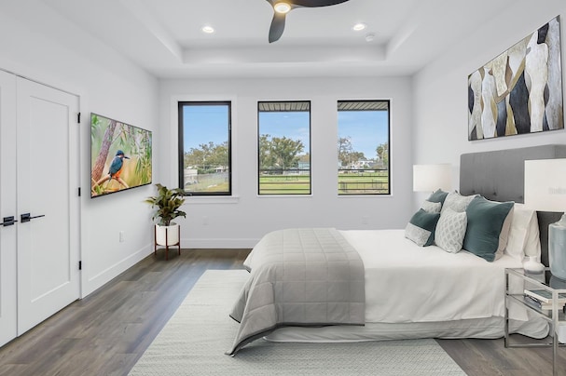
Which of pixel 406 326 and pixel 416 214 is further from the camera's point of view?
pixel 416 214

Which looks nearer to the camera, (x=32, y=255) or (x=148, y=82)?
(x=32, y=255)

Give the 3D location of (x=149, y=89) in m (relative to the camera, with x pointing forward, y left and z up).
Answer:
(4.91, 1.96, 1.45)

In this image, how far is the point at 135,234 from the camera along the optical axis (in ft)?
14.7

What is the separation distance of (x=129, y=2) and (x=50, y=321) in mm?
2862

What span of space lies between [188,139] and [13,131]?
3016 millimetres

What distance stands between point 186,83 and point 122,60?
3.94ft

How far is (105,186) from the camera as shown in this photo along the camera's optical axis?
3626mm

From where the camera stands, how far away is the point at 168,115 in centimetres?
525

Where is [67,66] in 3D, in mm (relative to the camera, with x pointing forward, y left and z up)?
(3118, 2009, 1135)

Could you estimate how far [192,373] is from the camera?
6.60ft

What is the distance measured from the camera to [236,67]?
4.62m

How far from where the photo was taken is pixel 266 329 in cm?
220

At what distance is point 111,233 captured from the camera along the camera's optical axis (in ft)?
12.7

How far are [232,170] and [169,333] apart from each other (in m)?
3.13

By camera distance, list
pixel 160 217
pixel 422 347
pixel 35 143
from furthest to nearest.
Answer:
pixel 160 217
pixel 35 143
pixel 422 347

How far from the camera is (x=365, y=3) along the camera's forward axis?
3.37 m

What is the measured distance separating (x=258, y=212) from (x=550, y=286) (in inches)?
153

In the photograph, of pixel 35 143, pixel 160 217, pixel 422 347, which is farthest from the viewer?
pixel 160 217

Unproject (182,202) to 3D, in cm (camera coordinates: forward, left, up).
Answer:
(473, 143, -21)

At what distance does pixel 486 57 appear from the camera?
3275 mm

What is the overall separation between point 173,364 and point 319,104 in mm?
4141

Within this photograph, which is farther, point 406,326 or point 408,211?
point 408,211
